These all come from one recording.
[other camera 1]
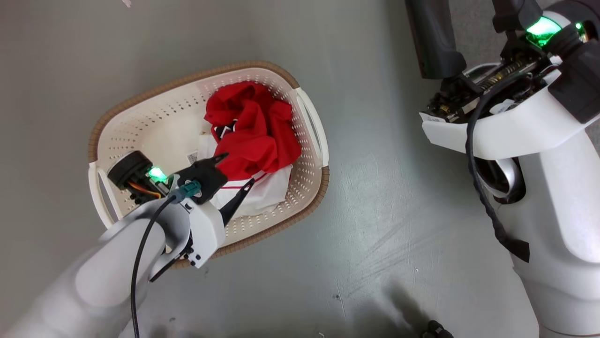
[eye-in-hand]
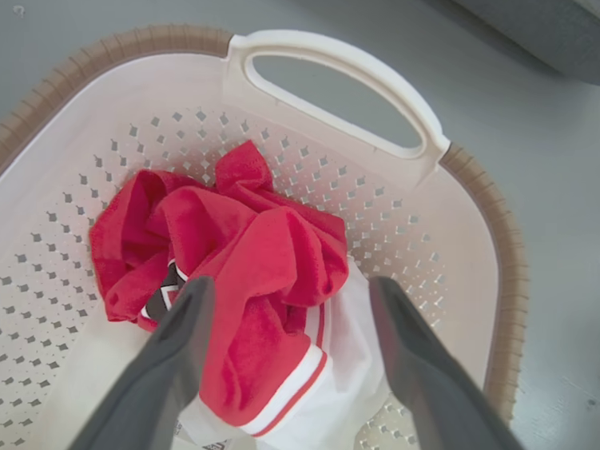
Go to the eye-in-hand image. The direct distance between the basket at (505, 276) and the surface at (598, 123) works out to 341 millimetres.
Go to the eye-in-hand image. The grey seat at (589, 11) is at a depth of 299 millimetres.
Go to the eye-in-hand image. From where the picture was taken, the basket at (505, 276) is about 173 millimetres away.
